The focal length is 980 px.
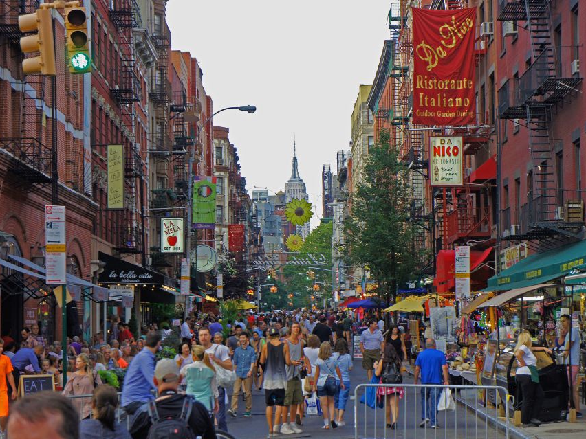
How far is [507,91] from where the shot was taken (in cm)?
3004

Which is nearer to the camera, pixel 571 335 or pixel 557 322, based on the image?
pixel 571 335

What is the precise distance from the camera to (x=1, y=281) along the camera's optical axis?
78.8ft

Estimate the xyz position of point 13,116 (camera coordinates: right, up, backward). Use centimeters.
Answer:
(-762, 281, -2683)

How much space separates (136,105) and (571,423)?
3806cm

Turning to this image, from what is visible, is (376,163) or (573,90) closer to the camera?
(573,90)

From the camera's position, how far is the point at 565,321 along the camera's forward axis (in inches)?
808

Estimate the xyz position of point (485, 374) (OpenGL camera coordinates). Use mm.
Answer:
(4286, -3438, -21708)

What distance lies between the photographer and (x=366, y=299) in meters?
57.9

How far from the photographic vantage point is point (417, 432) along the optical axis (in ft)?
54.6

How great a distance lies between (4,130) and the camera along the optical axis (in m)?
25.5

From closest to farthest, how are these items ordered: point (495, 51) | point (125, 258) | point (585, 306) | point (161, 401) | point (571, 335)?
point (161, 401), point (571, 335), point (585, 306), point (495, 51), point (125, 258)

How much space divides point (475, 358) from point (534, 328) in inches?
170

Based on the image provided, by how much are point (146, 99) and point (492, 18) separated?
86.2 feet

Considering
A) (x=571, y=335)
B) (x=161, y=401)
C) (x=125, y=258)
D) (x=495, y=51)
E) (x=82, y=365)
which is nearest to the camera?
(x=161, y=401)

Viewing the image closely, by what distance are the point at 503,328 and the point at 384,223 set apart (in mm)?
25280

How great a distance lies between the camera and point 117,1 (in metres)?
47.4

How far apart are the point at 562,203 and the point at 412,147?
24.9 metres

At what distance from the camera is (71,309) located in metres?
32.6

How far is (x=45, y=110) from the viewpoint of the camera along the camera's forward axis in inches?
1185

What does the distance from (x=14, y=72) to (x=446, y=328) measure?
15224 millimetres

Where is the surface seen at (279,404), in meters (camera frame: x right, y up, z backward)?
(-0.24, -3.34, -17.63)

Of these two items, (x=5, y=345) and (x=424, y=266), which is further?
(x=424, y=266)
